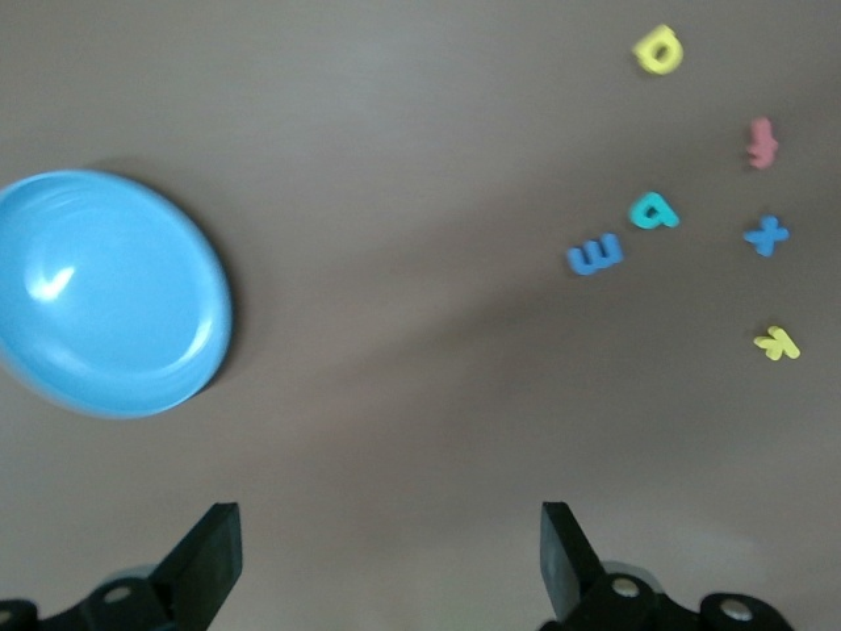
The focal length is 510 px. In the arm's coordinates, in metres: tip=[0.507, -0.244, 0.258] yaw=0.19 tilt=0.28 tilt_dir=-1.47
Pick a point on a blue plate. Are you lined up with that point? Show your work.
Blue plate: pixel (114, 299)
Going straight down, the gripper lands at: (418, 284)
Gap right in the picture ~ -0.246 m
Gap up in the picture ~ -0.006 m
Picture right, in the arm's axes = (cos(yaw), sin(yaw)) = (cos(0.19), sin(0.19)) = (0.982, 0.189)
Picture up, in the arm's axes = (-sin(yaw), cos(yaw)) = (-0.189, 0.982)
Move = gap right * picture right + gap up * picture up = -0.246 * (0.982, 0.189) + (-0.006) * (-0.189, 0.982) = (-0.240, -0.052) m
Target = tip + move = (0.507, -0.244) + (-0.240, -0.052) = (0.267, -0.296) m
Distance to move = sqrt((-0.240)**2 + (-0.052)**2) = 0.246 m
Lined up (within 0.02 m)? 0.246 >= 0.02, so no
